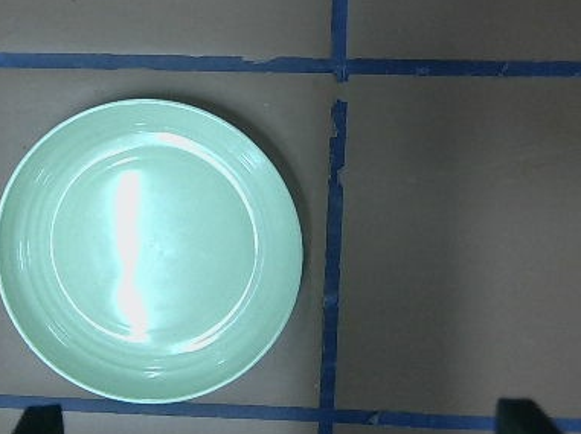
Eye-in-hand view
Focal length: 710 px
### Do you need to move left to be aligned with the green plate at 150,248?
yep

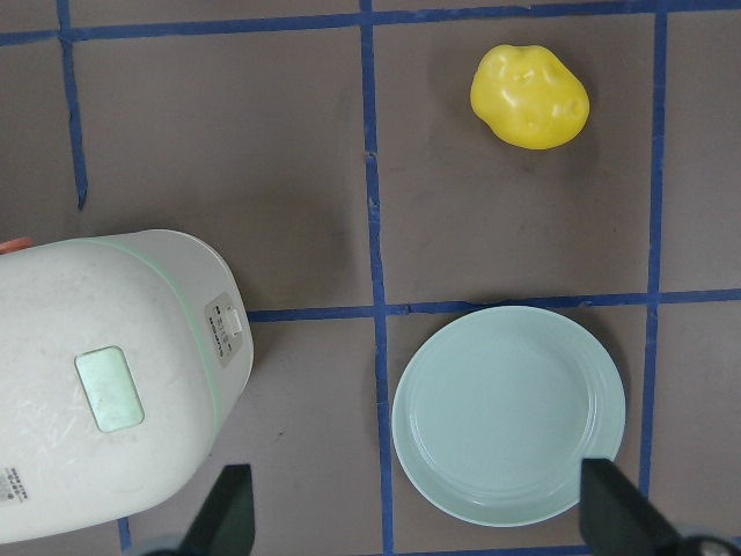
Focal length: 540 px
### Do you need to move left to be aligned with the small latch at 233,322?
yep

